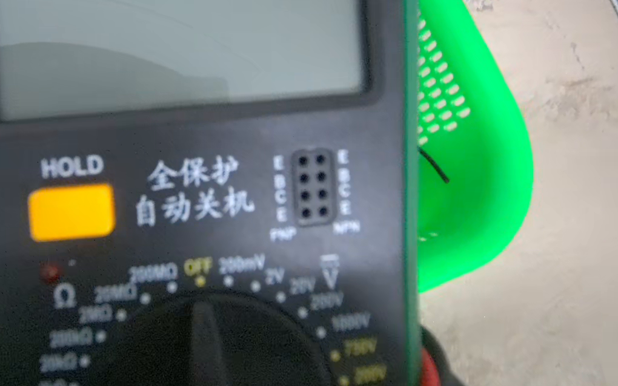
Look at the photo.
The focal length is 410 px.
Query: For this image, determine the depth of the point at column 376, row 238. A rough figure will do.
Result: The depth is 3 inches.
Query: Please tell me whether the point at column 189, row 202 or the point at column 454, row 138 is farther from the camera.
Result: It would be the point at column 454, row 138.
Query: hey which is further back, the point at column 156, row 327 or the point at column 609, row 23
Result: It's the point at column 609, row 23.
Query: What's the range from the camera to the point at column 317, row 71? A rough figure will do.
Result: About 3 inches.
